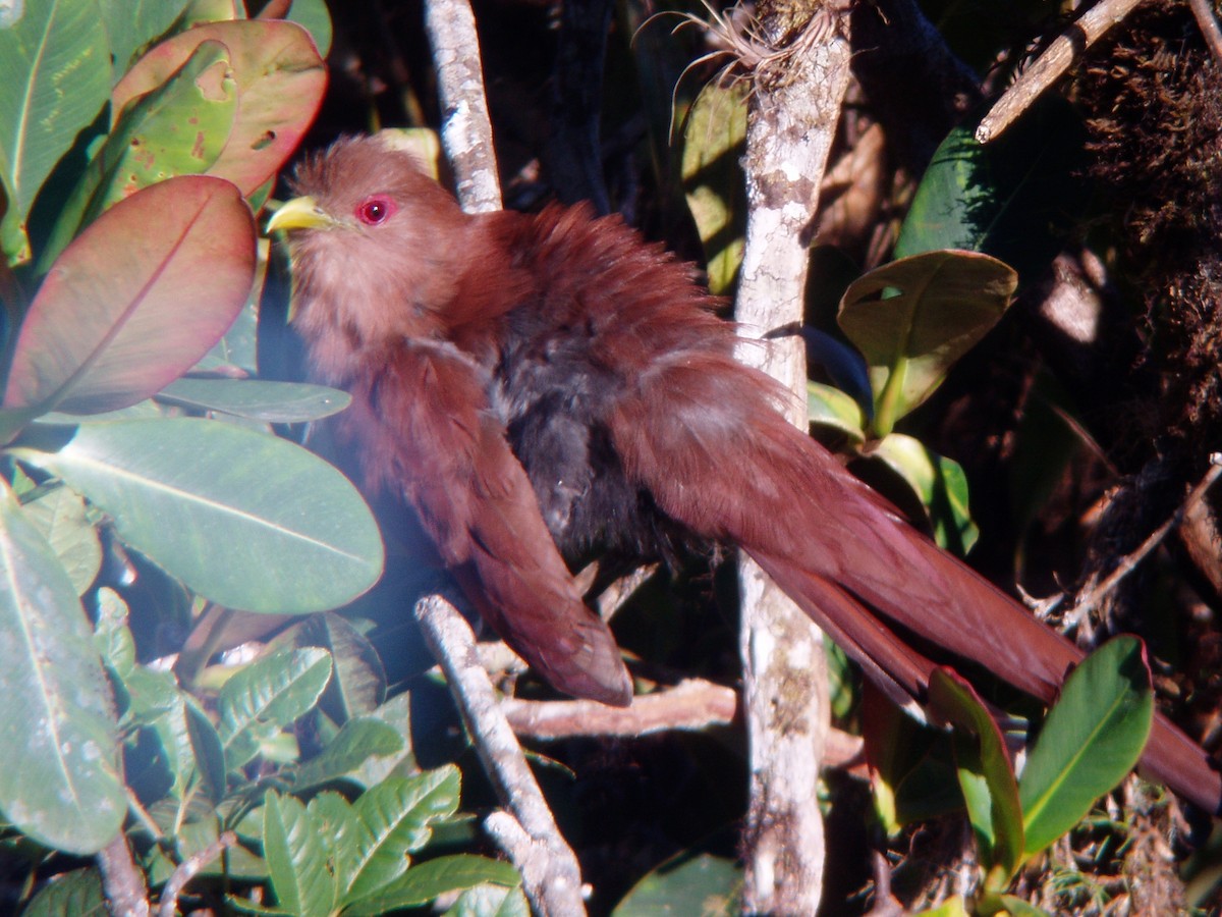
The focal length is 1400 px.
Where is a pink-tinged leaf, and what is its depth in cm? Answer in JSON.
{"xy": [261, 91], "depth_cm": 44.5}
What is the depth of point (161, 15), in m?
0.465
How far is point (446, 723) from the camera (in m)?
0.495
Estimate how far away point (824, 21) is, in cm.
50.0
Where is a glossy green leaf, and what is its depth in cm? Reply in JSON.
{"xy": [226, 509], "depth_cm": 39.2}
